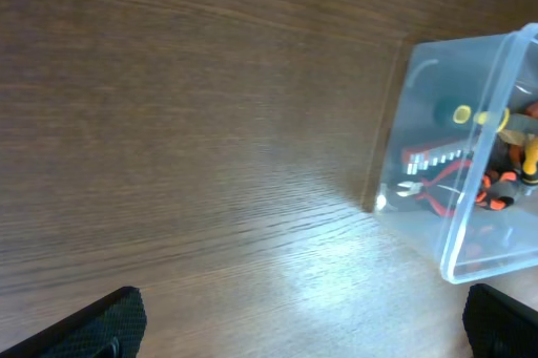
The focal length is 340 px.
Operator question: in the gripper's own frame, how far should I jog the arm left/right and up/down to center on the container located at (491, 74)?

Right 12.6 cm, up 3.8 cm

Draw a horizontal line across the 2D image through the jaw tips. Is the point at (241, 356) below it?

Yes

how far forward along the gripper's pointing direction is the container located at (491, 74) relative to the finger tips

17.0 cm

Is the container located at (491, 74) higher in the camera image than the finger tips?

Yes

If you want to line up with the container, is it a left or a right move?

Right

